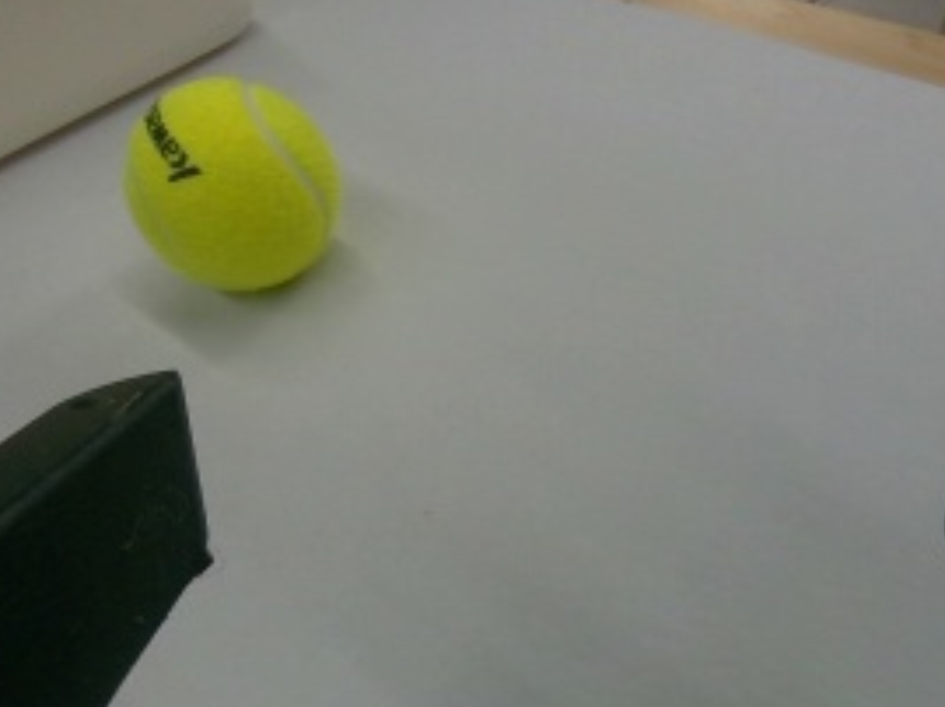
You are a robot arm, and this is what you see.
1. Quick one: is the ball under 3cm wide?
nope
2. Depth to the ball, please. Use centimetres.
22
